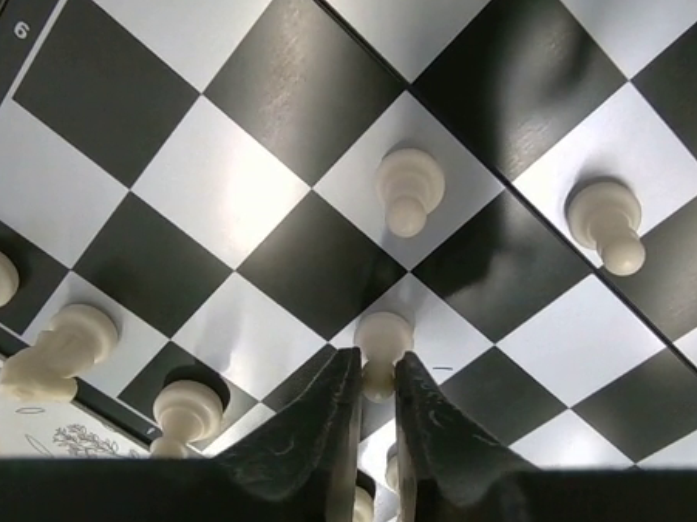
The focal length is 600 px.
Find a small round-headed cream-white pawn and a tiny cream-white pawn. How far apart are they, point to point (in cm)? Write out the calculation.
Small round-headed cream-white pawn: pixel (603, 210), depth ≈ 12.9 cm
Tiny cream-white pawn: pixel (187, 410), depth ≈ 16.9 cm
Gap across the image ≈ 11.5 cm
Depth gap = 16.9 − 12.9 = 4.0 cm
Straight-line distance = √(gap across the image² + depth gap²) = √(11.5² + 4.0²) = 12.2 cm
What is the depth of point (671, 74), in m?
0.121
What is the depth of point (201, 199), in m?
0.144
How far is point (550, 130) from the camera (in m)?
0.129
